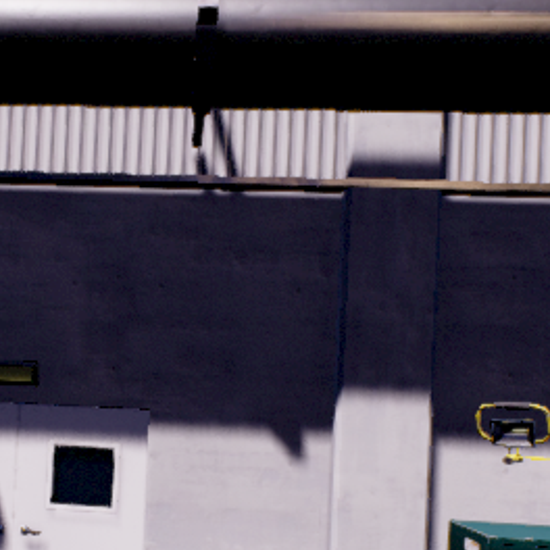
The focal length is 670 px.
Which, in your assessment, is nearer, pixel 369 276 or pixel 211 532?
pixel 211 532

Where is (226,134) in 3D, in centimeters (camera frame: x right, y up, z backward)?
(-62, 152, -791)

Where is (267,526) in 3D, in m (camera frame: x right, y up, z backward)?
(-0.07, -2.76, -7.15)

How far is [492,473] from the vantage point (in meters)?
7.66

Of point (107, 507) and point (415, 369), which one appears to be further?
point (415, 369)

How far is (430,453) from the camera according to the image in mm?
7418

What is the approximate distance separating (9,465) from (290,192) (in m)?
4.40

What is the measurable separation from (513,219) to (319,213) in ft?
6.77

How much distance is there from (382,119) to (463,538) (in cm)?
442

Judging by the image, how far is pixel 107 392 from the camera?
281 inches

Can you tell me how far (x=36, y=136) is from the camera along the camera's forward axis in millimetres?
7570

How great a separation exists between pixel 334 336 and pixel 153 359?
2006 millimetres

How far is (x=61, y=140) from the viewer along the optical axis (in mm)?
7605

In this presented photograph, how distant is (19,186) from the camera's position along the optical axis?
7.43m

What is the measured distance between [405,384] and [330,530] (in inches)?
68.8

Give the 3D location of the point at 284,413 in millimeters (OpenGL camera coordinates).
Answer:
(80, -1547, -7420)

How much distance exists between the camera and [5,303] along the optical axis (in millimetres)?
7149

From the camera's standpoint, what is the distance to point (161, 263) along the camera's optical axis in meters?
7.52

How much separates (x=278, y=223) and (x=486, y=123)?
2.48 m

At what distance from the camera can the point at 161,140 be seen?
7.78 m

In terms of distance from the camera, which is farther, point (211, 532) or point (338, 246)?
point (338, 246)
